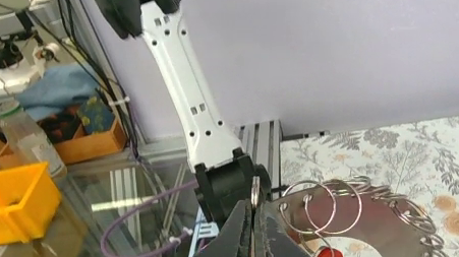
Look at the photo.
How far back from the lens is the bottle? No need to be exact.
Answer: roughly 732 mm
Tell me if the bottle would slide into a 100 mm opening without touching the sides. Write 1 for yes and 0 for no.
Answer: 1
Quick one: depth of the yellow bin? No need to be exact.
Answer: roughly 632 mm
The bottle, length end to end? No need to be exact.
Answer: roughly 160 mm
